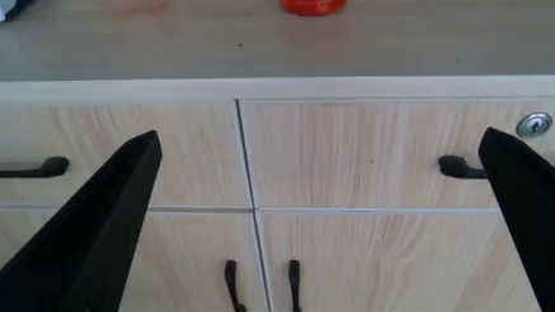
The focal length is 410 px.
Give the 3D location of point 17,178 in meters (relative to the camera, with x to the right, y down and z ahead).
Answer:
(-0.245, 0.022, 0.397)

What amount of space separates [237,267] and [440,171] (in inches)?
10.49

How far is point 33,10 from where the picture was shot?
0.41 m

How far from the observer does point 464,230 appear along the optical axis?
0.40m

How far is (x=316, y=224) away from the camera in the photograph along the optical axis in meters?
0.42

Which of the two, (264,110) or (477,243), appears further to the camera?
(477,243)

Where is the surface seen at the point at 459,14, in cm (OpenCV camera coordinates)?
(15.7, -12.2, 35.3)

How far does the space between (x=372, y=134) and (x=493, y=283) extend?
11.44 inches

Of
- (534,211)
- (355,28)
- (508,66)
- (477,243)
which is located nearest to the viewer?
(534,211)

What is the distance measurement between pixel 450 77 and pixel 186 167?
226 millimetres

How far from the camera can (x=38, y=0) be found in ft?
1.41

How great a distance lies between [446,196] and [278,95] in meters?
0.18

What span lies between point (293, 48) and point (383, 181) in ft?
0.45

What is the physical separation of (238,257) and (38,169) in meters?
0.22

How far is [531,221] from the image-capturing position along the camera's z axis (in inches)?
3.64

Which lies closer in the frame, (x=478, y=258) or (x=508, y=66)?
(x=508, y=66)

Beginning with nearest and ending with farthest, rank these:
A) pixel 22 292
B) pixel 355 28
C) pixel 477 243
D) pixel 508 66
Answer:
pixel 22 292 → pixel 508 66 → pixel 355 28 → pixel 477 243

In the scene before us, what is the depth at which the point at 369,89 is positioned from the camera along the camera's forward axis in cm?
29.5

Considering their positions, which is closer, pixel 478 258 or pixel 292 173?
pixel 292 173

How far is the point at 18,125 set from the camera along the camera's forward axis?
1.128ft

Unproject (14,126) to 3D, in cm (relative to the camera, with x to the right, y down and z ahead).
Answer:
(-21.5, -2.4, 34.6)

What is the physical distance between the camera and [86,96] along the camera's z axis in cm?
31.5

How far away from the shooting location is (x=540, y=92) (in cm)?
28.8
